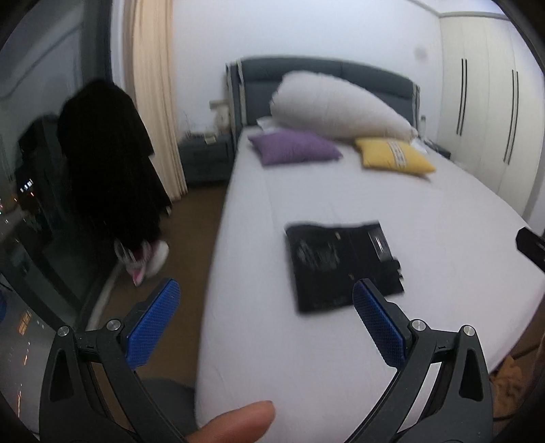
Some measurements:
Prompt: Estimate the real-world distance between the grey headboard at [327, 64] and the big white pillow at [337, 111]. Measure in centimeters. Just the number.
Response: 86.1

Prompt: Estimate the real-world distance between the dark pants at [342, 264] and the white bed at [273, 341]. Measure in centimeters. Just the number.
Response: 22.5

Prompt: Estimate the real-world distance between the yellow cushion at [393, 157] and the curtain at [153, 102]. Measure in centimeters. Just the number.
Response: 164.8

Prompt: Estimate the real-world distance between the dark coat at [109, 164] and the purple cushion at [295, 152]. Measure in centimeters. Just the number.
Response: 86.3

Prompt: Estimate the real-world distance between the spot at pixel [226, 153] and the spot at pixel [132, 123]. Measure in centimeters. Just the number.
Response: 99.9

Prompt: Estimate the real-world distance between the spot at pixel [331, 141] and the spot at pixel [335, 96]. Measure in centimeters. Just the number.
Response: 32.5

